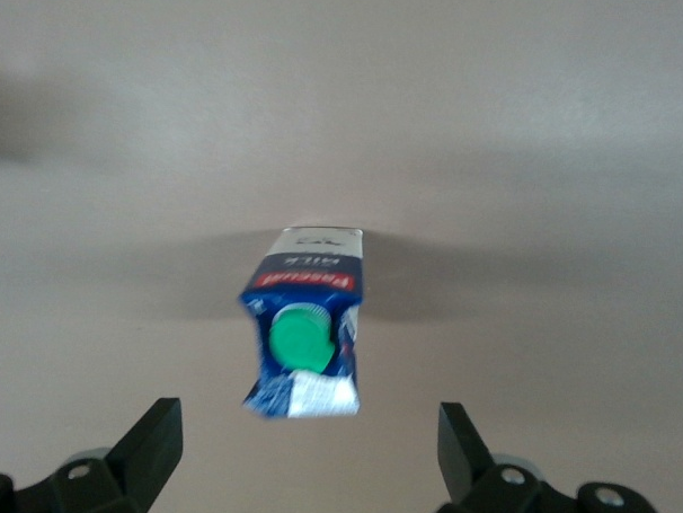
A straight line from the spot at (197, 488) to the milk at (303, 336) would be 0.381 m long.
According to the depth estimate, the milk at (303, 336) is 0.224 m from the camera.
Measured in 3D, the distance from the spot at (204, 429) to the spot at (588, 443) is 0.419 m.
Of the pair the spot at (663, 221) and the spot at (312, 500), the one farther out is the spot at (312, 500).
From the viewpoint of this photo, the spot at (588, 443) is 0.471 m away.
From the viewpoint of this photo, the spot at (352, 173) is 0.398 m away.
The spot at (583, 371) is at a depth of 0.448 m.
